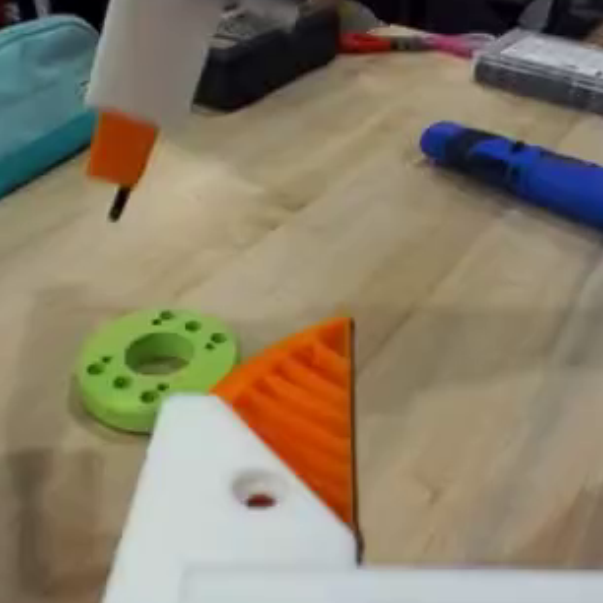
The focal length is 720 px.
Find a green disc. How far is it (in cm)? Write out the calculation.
Pixel: (158, 355)
Edges: (88, 407), (212, 317)
Span in the image = √((212 - 88)² + (407 - 317)²) = 153 px
True span ≈ 8.8 cm
Depth = focal length × true span / span in the image = 720 × 8.8 / 153 = 41.4 cm
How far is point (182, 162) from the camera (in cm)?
62.8
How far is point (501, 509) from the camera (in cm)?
35.4
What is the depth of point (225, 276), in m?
0.496
